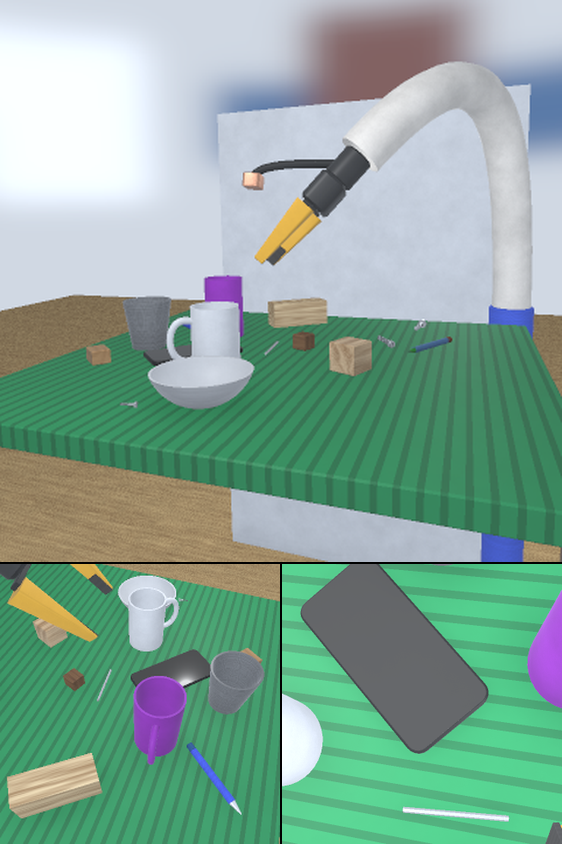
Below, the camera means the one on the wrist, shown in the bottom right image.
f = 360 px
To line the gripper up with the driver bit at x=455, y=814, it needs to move 0.034 m to the right.
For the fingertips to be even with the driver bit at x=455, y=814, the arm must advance 0.103 m.
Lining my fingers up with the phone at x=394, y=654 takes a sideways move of 0.011 m to the left.
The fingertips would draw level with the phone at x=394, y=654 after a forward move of 0.185 m.
